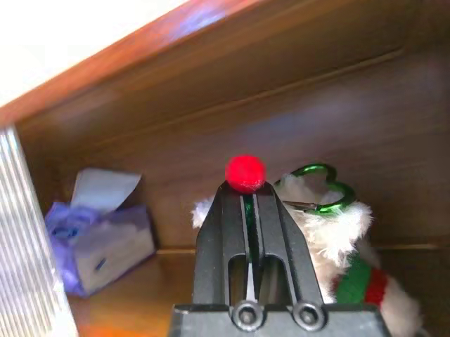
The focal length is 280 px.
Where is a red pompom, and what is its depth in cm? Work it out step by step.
Location: (246, 171)
Edges: (226, 174), (264, 174)
Size in the image = 264 - 226 = 38 px
Physical size: about 1.3 cm
Depth = focal length * physical size / size in the image = 280 * 1.3 / 38 = 9.6 cm
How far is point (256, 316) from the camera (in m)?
0.056
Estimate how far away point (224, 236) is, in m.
0.072
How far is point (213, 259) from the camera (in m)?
0.068
